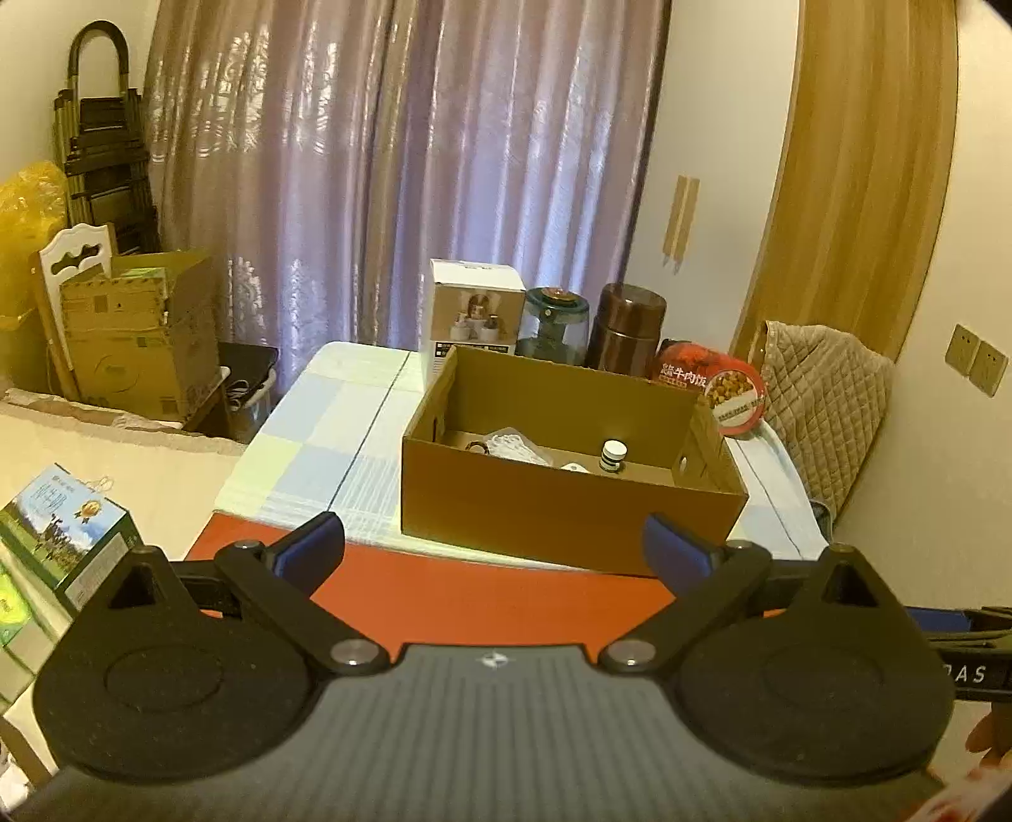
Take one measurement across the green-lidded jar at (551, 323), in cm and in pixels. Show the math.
Real span ≈ 10.3 cm
Opposite edges: (522, 318), (588, 331)
Span in the image = √((588 − 522)² + (331 − 318)²) = 67 px
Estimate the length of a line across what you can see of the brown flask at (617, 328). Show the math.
Real span ≈ 10.7 cm
Opposite edges: (594, 323), (660, 337)
Span in the image = √((660 − 594)² + (337 − 323)²) = 67 px
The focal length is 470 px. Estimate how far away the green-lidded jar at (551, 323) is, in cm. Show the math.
Depth = focal length × real span ÷ span in the image = 470 × 10.3 ÷ 67 = 72.3 cm
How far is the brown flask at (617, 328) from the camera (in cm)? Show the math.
Depth = focal length × real span ÷ span in the image = 470 × 10.7 ÷ 67 = 75.1 cm
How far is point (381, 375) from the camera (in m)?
0.750
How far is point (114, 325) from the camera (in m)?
0.881
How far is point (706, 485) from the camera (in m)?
0.491
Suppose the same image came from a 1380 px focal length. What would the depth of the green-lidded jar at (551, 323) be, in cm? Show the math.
Depth = focal length × real span ÷ span in the image = 1380 × 10.3 ÷ 67 = 212.1 cm
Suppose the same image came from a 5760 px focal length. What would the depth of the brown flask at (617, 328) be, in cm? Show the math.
Depth = focal length × real span ÷ span in the image = 5760 × 10.7 ÷ 67 = 919.9 cm
